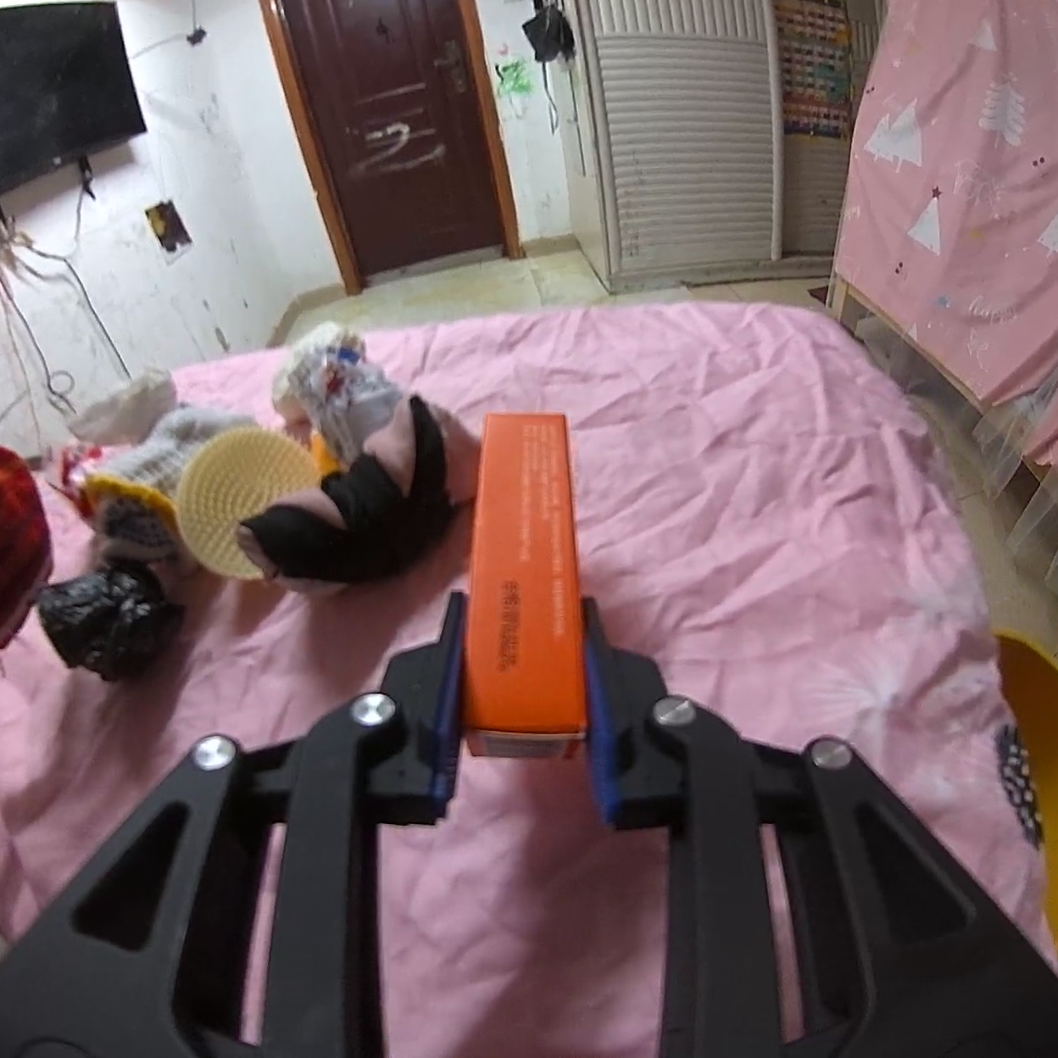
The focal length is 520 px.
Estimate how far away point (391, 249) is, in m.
2.326
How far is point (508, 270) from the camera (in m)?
2.267
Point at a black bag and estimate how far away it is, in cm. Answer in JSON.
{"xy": [105, 614], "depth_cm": 13.7}
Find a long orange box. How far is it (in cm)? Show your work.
Location: (526, 576)
Edge pixels: (468, 585), (580, 585)
Span in pixels = 580 − 468 = 112 px
Real span ≈ 2.4 cm
Distance = focal length × real span / span in pixels = 520 × 2.4 / 112 = 11.1 cm
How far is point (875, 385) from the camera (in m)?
0.202
